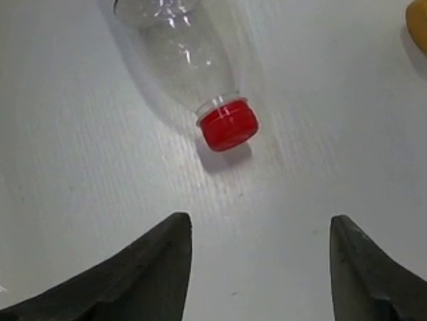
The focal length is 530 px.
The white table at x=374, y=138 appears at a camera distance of 13.3 inches.
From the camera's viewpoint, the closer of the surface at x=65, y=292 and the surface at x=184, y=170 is the surface at x=65, y=292.
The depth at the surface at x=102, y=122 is 13.1 inches.
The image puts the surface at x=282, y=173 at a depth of 13.0 inches.
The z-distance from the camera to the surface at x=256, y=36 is 13.8 inches.
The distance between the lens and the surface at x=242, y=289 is 12.3 inches.
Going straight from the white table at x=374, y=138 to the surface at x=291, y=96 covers 2.4 inches.
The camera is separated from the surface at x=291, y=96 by 13.5 inches.
